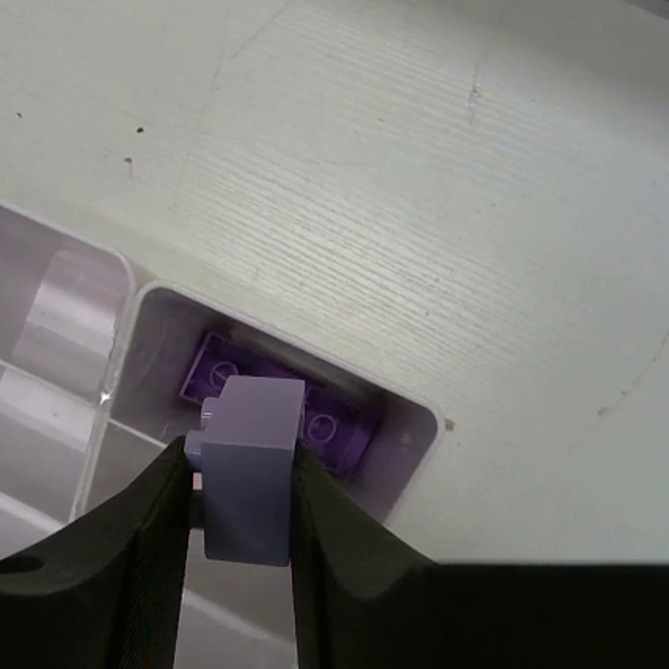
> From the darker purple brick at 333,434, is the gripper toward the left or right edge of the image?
Left.
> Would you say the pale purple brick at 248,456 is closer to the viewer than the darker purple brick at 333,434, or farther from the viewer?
Closer.
